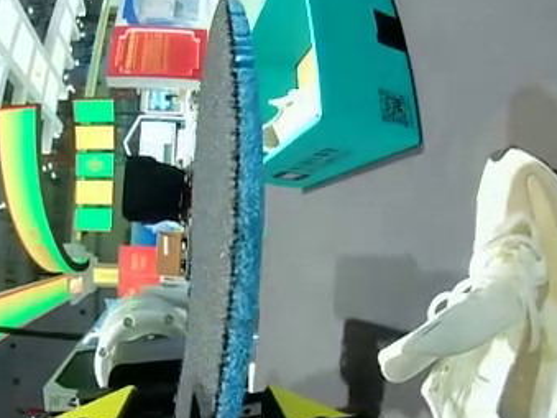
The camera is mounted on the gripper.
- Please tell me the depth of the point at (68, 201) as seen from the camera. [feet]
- 21.4 ft
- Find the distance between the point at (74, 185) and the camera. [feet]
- 21.3 ft
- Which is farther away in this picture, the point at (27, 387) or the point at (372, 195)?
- the point at (27, 387)
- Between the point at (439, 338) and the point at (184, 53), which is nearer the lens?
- the point at (439, 338)
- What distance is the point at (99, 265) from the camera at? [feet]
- 22.5 ft
